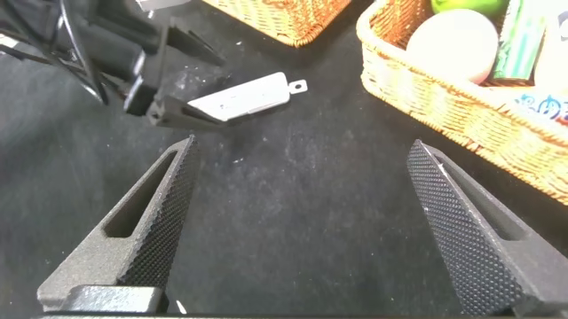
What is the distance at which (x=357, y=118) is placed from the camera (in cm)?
28.3

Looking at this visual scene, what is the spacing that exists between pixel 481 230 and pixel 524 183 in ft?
0.577

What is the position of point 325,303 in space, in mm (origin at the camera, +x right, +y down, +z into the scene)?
(33, 108, 220)

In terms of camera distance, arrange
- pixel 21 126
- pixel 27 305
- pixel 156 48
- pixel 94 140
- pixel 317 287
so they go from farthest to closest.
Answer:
pixel 21 126 > pixel 94 140 > pixel 27 305 > pixel 156 48 > pixel 317 287

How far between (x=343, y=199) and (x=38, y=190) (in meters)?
0.398

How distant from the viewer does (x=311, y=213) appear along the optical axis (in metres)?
0.254

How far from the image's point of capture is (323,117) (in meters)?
0.295

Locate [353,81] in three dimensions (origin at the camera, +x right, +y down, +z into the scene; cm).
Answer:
(7.6, -8.5, 30.3)

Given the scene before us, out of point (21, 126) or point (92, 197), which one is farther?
point (21, 126)

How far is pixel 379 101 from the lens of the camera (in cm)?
28.4

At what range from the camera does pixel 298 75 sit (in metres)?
0.330

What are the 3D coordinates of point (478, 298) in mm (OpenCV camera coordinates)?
(61, 42, 89)

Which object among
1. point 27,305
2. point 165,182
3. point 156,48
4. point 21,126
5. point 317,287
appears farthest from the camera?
point 21,126

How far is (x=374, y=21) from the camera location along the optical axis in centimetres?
24.9

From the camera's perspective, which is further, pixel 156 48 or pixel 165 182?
pixel 156 48

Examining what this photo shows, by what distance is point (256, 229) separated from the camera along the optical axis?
0.264 m

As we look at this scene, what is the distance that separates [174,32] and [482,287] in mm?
326

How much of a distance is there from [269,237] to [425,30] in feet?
0.735

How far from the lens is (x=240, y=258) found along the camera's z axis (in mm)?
256

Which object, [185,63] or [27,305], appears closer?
[27,305]

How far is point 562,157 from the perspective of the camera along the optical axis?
17.7 cm

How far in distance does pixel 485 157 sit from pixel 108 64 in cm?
32.8

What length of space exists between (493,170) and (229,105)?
260 millimetres
